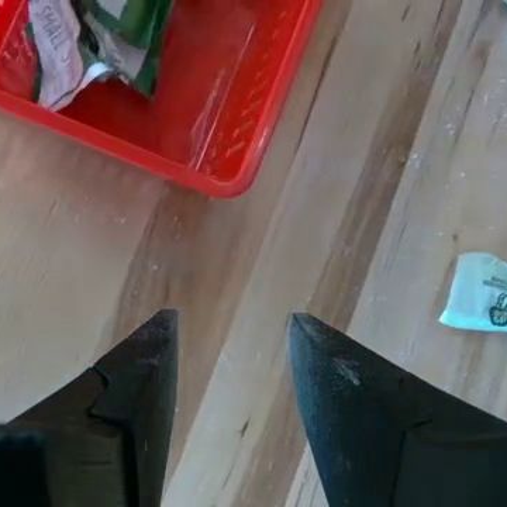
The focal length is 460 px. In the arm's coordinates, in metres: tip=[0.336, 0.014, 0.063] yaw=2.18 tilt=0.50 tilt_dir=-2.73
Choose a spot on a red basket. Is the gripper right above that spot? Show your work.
Red basket: pixel (190, 134)
Where the gripper would land: (208, 331)
Offset right in the picture ≈ -0.008 m
Offset up in the picture ≈ 0.075 m
Picture right, in the arm's axes = (cos(yaw), sin(yaw)) = (cos(2.18), sin(2.18)) = (-0.572, 0.820)
Picture up, in the arm's axes = (-sin(yaw), cos(yaw)) = (-0.820, -0.572)
Move = offset right × picture right + offset up × picture up = -0.008 × (-0.572, 0.820) + 0.075 × (-0.820, -0.572) = (-0.057, -0.049) m
Target = tip + move = (0.336, 0.014) + (-0.057, -0.049) = (0.279, -0.035) m
Distance to move = √((-0.057)² + (-0.049)²) = 0.075 m
Lined up (within 0.02 m)? 0.075 ≥ 0.02, so no
